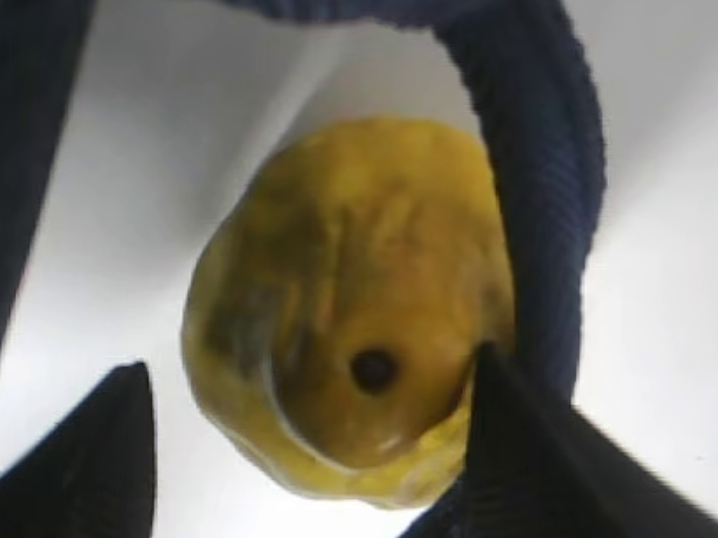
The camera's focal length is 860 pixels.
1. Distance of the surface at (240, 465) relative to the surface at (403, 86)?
105 mm
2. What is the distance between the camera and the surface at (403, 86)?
182 mm
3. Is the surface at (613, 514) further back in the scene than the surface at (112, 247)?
nope
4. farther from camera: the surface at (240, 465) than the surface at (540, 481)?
yep
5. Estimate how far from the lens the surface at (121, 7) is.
178 mm
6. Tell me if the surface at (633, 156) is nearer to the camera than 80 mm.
nope
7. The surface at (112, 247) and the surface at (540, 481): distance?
132 mm
